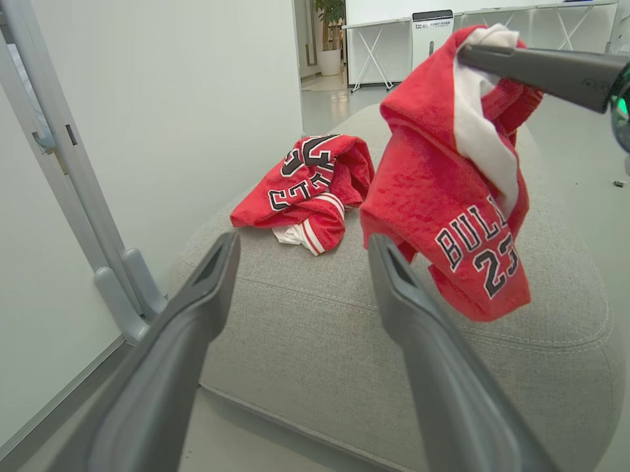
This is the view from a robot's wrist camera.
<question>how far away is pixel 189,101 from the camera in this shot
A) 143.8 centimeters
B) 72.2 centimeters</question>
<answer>B)</answer>
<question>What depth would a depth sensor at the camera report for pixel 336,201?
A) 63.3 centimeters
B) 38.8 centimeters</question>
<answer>B)</answer>
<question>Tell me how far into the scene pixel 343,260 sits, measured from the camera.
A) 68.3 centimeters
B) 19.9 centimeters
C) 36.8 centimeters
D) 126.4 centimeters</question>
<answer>C)</answer>
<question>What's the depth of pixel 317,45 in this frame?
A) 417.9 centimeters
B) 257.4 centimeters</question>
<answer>A)</answer>
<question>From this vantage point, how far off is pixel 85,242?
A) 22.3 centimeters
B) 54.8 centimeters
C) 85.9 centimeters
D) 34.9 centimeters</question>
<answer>B)</answer>
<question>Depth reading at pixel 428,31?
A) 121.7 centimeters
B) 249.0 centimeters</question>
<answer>B)</answer>
